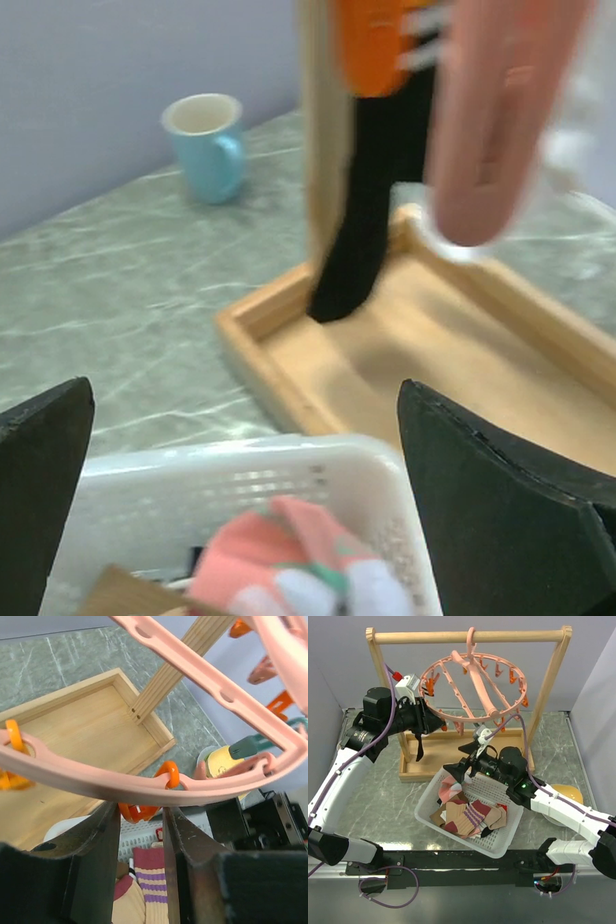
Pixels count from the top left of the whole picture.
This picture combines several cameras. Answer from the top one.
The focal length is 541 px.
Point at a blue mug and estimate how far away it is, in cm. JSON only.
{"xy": [210, 143], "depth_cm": 57.1}
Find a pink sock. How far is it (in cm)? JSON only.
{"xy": [284, 564], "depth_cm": 33.0}
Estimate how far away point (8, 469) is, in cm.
10.2
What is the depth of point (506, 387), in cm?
45.4
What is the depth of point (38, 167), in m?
0.66
